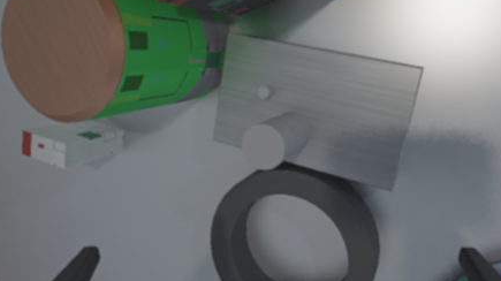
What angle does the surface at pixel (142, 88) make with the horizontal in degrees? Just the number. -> 90
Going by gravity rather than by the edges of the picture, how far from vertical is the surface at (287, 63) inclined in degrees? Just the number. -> 90
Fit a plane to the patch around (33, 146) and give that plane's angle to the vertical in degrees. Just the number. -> 90
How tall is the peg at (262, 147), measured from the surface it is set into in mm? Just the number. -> 45
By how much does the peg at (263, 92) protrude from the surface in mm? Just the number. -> 10
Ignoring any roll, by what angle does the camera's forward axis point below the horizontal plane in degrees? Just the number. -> 63
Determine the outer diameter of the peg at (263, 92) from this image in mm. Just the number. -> 7
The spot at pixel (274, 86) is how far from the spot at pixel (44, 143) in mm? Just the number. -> 157
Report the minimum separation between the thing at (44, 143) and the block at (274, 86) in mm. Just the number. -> 90
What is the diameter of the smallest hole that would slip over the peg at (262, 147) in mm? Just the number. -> 22
